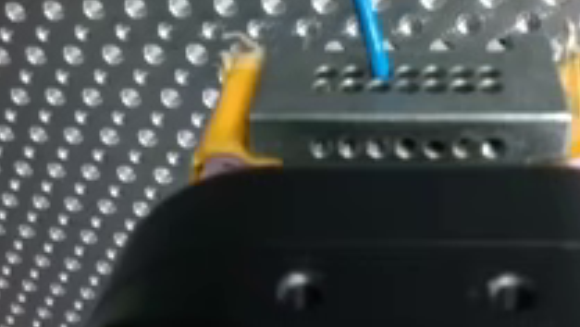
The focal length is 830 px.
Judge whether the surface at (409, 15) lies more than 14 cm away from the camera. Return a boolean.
true

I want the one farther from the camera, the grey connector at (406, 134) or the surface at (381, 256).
the grey connector at (406, 134)

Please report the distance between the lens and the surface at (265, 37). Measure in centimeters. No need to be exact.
31 cm

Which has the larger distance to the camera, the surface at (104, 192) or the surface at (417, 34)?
the surface at (104, 192)

